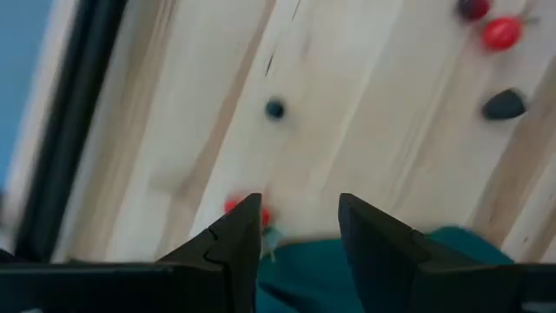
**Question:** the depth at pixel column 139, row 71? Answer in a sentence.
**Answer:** I'd estimate 213 mm.

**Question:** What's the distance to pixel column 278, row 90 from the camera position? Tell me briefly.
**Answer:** Estimated at 223 mm.

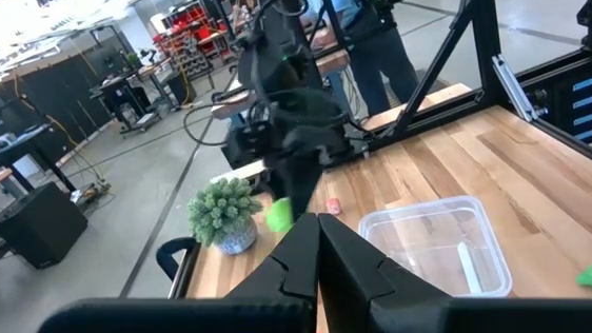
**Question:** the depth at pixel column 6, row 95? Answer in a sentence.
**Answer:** I'd estimate 3199 mm.

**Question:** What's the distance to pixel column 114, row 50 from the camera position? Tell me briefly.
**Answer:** Estimated at 4791 mm.

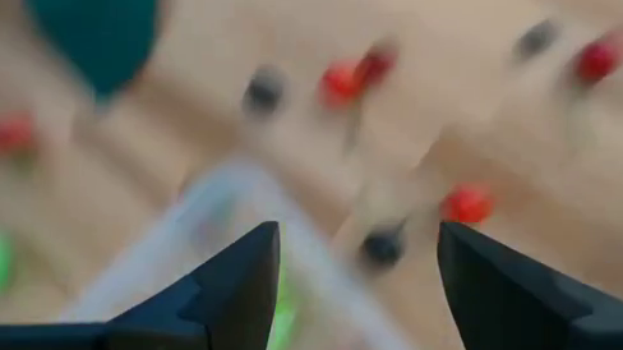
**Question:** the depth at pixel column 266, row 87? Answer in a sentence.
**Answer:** I'd estimate 283 mm.

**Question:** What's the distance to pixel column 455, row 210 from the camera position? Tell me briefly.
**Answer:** Estimated at 238 mm.

